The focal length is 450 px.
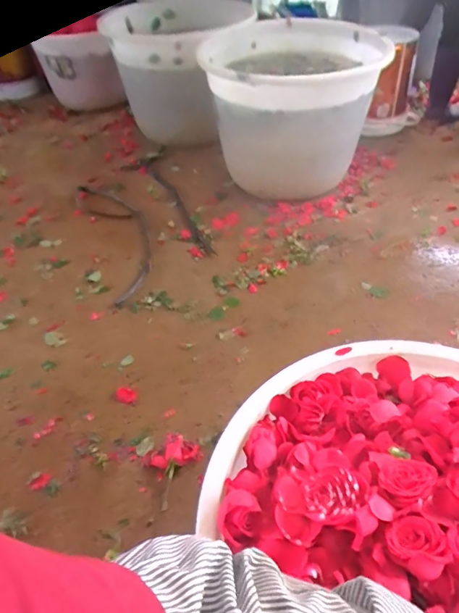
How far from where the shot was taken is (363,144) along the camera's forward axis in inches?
71.72

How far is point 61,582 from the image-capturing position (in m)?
0.212

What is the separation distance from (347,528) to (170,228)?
44.53 inches

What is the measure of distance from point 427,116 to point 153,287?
1.414 metres

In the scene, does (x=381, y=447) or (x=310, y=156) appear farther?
(x=310, y=156)

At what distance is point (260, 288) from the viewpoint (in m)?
1.286

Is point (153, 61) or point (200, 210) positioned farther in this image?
point (200, 210)

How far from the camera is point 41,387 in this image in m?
1.080

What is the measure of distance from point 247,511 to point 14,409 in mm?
754

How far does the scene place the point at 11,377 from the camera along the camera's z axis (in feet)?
3.587

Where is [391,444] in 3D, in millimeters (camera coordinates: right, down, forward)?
(200, 171, 557)

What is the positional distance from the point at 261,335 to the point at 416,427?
2.038 ft

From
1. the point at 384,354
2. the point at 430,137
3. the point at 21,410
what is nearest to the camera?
the point at 384,354

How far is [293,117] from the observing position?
1.193m

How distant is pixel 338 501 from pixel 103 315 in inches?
35.28

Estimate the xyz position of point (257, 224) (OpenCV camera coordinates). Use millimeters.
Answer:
(88, -258, 1422)

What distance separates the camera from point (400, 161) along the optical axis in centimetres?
166.9

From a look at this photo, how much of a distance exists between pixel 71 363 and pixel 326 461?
0.788 metres

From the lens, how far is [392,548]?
0.437 m

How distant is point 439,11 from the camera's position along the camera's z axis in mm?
1647

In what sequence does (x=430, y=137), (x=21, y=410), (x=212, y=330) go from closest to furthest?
(x=21, y=410) → (x=212, y=330) → (x=430, y=137)

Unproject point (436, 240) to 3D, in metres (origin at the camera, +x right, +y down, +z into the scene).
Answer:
(0.642, -0.204, 1.397)
